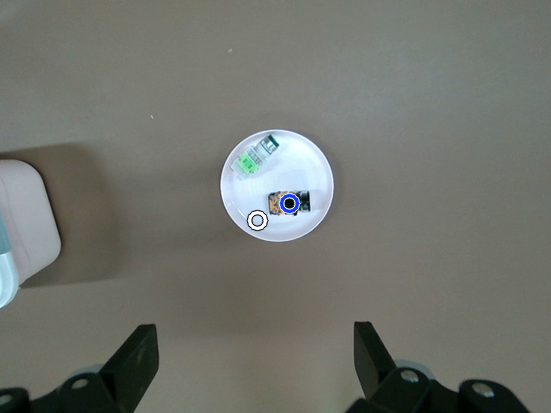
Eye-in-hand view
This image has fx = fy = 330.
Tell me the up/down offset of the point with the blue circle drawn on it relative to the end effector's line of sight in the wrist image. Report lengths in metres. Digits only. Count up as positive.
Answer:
+0.023
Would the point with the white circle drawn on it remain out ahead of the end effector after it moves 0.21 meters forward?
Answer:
Yes
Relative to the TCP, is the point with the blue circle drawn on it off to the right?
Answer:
Yes
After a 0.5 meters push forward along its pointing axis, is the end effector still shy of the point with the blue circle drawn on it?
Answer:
No
